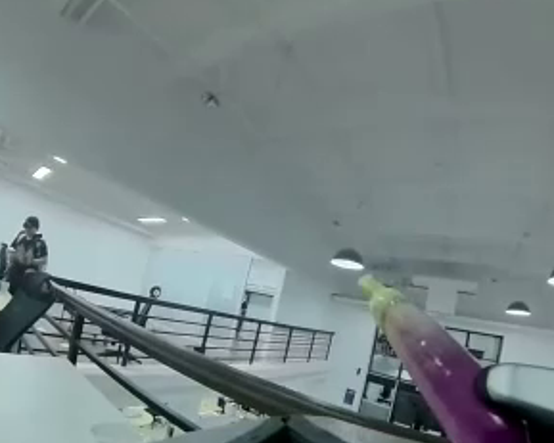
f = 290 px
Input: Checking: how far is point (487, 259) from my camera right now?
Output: About 577.5 centimetres.
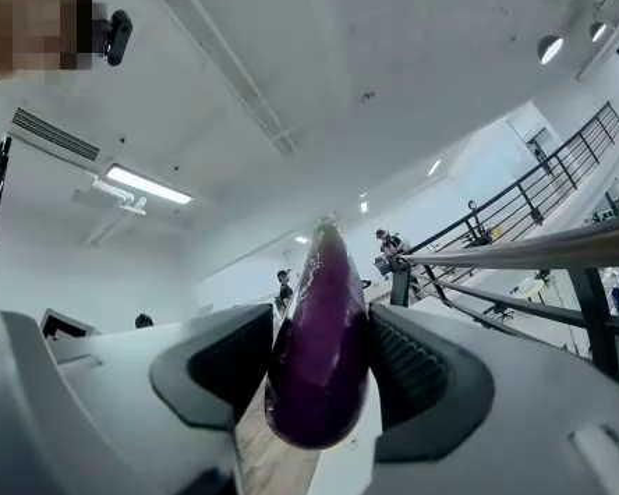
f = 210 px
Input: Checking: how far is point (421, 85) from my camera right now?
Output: About 286.3 centimetres.
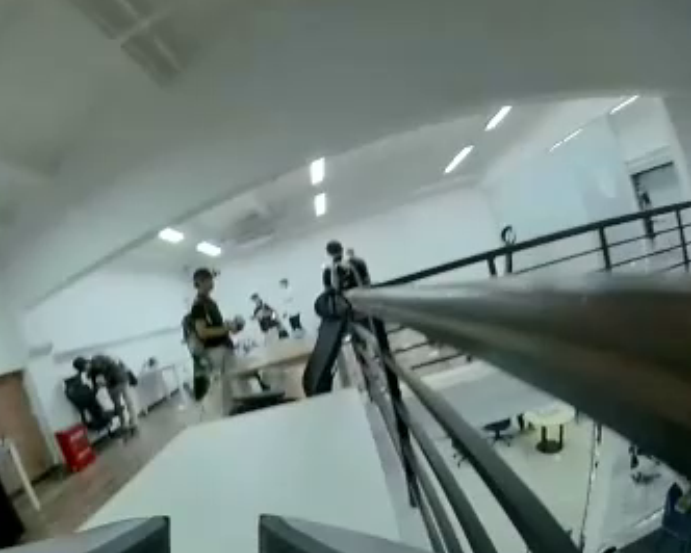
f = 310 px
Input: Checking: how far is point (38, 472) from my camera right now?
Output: About 193.8 centimetres.
